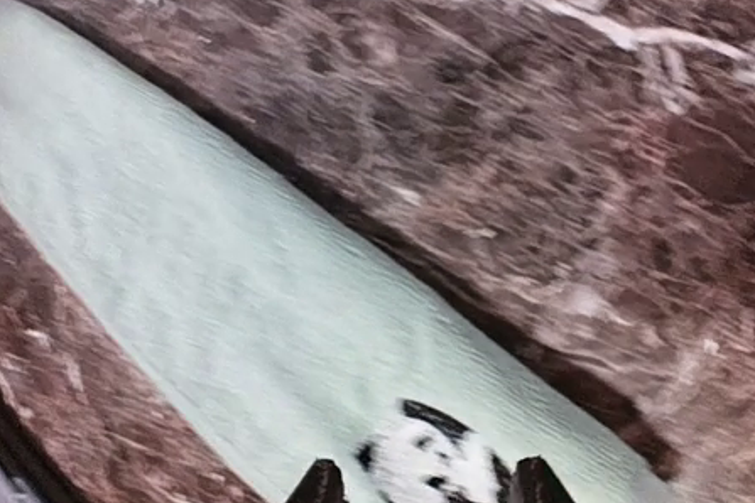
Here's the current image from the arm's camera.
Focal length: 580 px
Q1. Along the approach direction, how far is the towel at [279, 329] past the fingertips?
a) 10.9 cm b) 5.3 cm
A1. a)

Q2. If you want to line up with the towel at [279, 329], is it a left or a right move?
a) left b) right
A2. a)

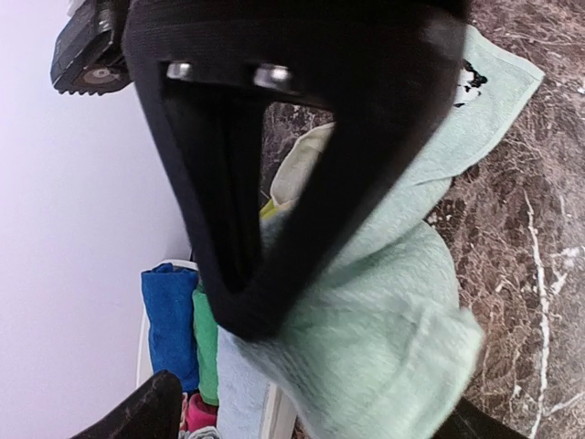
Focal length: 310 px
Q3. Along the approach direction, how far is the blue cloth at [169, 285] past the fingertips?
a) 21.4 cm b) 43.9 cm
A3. a)

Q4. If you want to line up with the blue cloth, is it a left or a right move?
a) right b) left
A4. b)

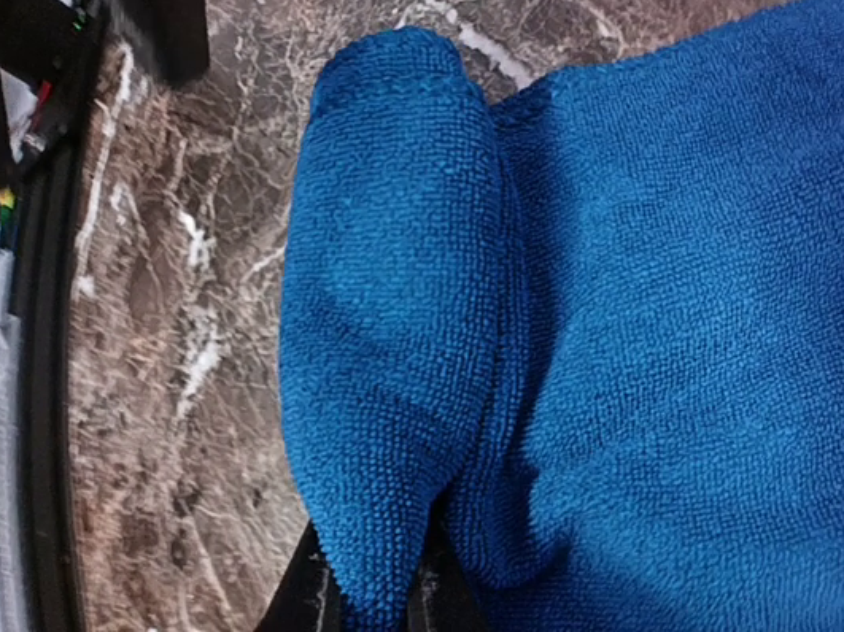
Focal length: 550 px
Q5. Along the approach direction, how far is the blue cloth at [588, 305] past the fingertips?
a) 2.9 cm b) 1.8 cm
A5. b)

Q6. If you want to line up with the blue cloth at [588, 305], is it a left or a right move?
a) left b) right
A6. b)

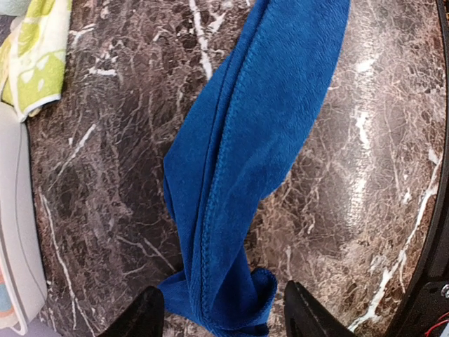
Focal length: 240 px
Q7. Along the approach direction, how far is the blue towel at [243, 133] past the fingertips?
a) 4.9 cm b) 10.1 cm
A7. b)

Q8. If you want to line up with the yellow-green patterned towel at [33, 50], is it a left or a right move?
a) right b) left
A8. b)

